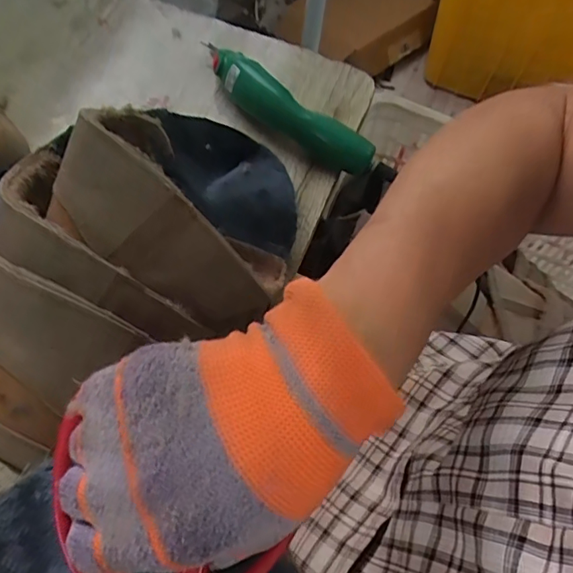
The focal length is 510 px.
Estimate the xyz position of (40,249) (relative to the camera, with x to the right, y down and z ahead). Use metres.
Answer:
(-0.147, -0.022, 0.305)

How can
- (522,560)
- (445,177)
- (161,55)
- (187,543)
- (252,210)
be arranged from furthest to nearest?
(161,55)
(252,210)
(445,177)
(522,560)
(187,543)

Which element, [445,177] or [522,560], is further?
[445,177]

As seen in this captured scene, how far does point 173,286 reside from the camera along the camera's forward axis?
0.344 metres

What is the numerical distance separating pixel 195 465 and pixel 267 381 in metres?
0.037

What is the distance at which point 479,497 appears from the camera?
23.7 cm

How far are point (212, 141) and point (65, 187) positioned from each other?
7.36 inches

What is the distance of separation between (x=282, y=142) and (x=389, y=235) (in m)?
0.340

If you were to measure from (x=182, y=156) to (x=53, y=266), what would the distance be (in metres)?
0.184

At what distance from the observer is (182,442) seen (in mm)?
174

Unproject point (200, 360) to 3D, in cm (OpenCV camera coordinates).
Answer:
(-3.1, 2.7, 18.5)

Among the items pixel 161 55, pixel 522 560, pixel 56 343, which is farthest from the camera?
pixel 161 55

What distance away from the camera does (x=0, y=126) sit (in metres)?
0.467

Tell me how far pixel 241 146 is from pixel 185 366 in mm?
360

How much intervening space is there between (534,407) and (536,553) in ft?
0.233

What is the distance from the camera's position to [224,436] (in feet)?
0.580

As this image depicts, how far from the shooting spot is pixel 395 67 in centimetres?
134.1

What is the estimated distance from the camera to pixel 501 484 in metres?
0.228

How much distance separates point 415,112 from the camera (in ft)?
2.842

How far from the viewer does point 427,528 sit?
259mm

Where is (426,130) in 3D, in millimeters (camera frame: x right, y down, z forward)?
(244, -271, 889)

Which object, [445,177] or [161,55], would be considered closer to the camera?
[445,177]

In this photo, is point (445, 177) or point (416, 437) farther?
point (416, 437)
